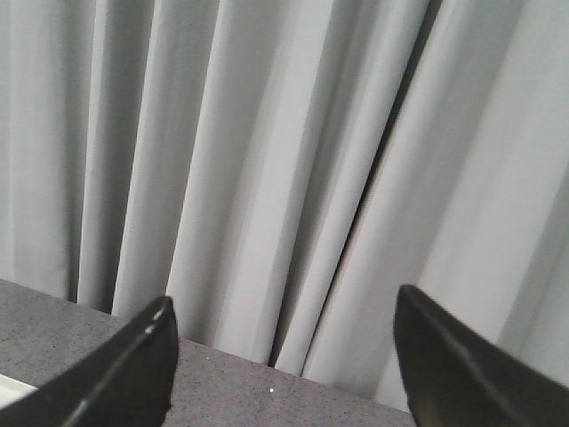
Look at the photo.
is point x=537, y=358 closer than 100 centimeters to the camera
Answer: yes
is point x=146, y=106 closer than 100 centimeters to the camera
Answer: yes
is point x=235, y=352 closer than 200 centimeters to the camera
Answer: yes
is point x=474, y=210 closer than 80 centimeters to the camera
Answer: yes
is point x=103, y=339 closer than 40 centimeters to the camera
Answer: no
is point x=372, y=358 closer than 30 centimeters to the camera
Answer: no
